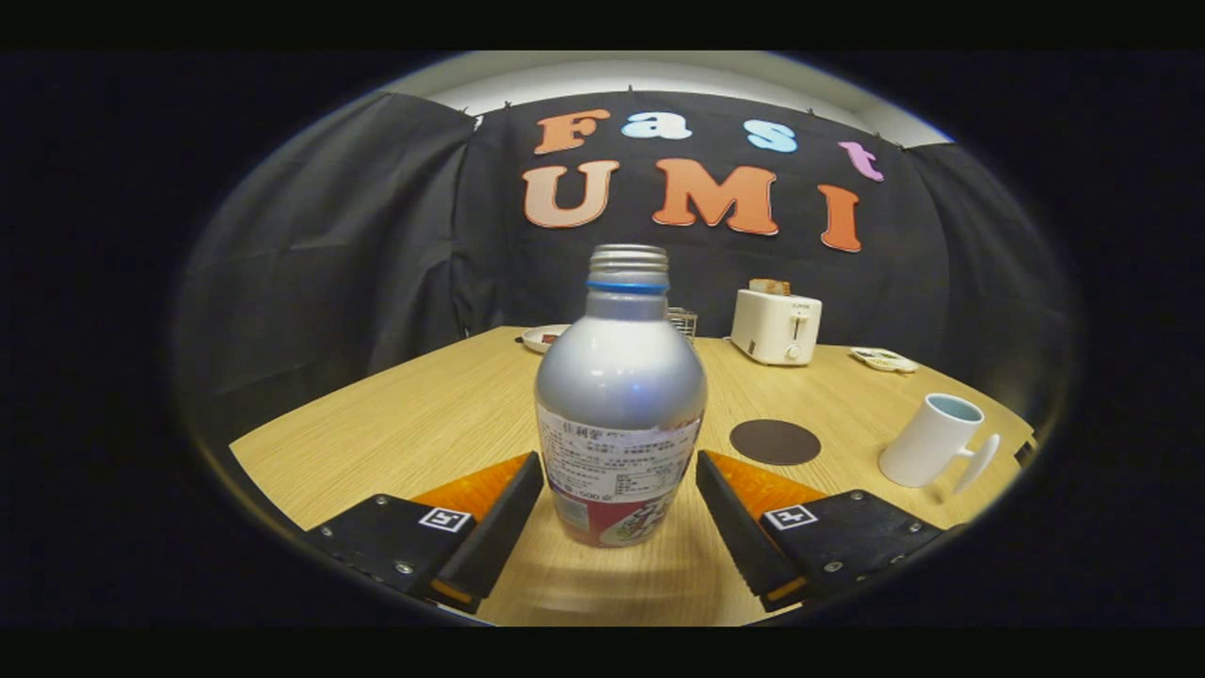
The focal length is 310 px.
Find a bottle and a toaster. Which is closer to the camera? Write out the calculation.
Bottle: pixel (621, 379), depth ≈ 10.9 cm
Toaster: pixel (776, 321), depth ≈ 50.9 cm
Comparison: 10.9 < 50.9
Closer: bottle
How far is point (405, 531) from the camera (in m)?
0.059
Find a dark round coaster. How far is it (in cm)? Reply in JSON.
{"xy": [772, 441], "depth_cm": 28.1}
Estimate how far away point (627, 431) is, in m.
0.110
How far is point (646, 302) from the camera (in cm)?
11.6
